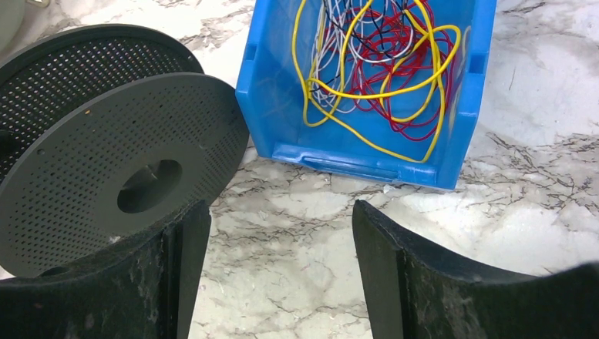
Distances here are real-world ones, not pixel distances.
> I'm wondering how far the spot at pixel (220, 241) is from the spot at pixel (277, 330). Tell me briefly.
About 4.0 inches.
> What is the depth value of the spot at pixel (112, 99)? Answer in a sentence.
It's 7.1 inches away.
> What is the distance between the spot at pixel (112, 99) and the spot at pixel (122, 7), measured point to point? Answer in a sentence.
It comes to 12.9 inches.
